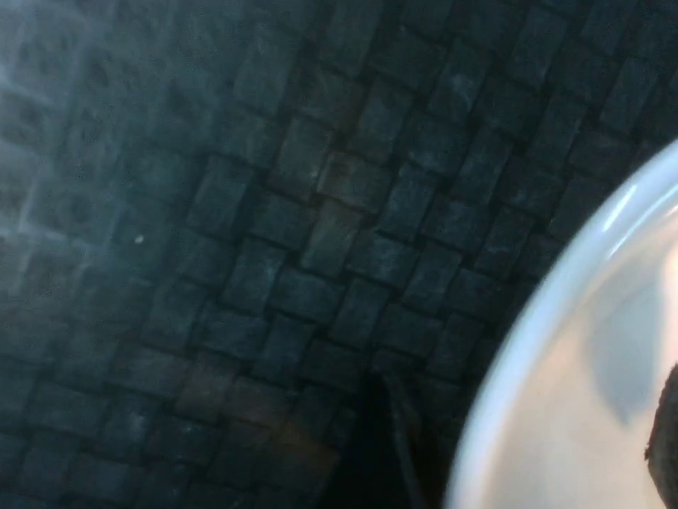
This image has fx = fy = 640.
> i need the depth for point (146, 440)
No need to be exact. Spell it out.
eleven centimetres
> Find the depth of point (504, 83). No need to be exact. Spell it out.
eleven centimetres
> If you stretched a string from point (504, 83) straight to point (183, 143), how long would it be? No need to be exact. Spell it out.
five centimetres
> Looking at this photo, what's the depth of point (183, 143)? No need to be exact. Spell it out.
ten centimetres
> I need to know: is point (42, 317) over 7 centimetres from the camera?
yes
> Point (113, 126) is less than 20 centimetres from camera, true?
yes
